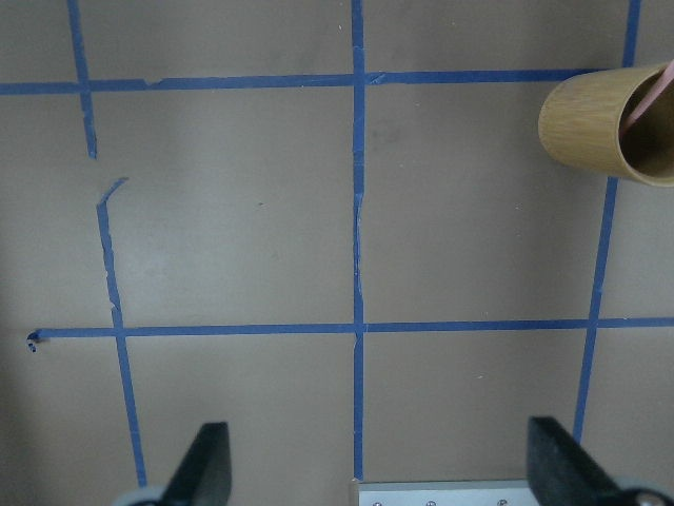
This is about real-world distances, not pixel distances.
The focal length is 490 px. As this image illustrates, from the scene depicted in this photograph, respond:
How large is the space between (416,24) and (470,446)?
16.99 inches

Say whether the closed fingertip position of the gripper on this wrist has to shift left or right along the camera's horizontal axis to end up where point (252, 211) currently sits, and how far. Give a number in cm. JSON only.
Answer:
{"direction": "left", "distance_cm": 9.4}

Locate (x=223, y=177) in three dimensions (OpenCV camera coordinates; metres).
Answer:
(-0.107, -0.070, 0.456)

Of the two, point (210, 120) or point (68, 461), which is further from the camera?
point (68, 461)

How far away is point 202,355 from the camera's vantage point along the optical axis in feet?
1.666

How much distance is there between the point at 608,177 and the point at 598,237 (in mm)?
58

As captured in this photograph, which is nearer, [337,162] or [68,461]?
[337,162]

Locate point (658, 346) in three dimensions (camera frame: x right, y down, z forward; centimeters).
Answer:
(33.0, 9.6, 50.4)

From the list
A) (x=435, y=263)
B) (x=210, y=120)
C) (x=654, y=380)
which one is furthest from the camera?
(x=654, y=380)

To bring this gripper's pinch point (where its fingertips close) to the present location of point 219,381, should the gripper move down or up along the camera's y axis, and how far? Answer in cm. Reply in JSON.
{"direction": "down", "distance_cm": 7.7}

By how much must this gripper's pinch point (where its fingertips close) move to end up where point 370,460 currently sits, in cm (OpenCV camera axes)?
(2.3, 17.2, 38.3)

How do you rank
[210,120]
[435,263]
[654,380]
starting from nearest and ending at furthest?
[210,120] < [435,263] < [654,380]

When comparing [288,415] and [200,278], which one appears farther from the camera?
[288,415]

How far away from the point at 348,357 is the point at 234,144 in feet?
0.788

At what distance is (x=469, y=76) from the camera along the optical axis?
0.431 meters

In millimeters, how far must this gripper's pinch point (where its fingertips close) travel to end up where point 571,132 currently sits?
316

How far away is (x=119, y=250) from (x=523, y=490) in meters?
0.501

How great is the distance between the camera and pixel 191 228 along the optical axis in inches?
18.50

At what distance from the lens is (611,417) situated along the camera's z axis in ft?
1.731

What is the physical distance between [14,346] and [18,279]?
2.96 inches

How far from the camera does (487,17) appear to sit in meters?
0.418

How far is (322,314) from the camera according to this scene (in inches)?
19.46

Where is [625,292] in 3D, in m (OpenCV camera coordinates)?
(0.285, 0.039, 0.487)

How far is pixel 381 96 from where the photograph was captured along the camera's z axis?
43.6 cm

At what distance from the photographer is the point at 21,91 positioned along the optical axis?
43.6 cm

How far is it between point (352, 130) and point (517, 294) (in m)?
0.230

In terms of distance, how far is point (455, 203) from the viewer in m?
0.463
